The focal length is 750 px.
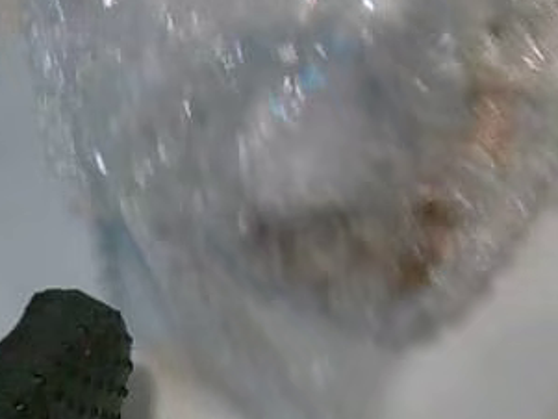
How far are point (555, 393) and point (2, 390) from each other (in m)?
0.07

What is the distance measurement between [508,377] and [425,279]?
17mm

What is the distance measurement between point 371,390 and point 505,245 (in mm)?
27

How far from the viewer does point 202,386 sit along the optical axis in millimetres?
102

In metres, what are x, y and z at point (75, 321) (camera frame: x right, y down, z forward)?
(-0.023, 0.013, 0.086)

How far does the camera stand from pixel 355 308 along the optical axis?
0.336 ft

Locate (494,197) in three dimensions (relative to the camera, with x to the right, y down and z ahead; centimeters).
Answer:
(2.9, -0.2, 10.0)

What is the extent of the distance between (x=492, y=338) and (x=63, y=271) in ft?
0.21

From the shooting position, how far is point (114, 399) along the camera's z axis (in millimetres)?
78

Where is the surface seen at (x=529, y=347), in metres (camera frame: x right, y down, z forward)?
(0.034, 0.019, 0.098)

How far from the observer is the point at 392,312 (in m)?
0.10

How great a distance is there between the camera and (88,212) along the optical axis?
11.5cm

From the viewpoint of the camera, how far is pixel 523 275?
0.10 m

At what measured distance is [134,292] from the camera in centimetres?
10.9

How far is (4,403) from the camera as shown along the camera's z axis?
0.07 m

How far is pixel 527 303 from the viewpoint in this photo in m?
0.10
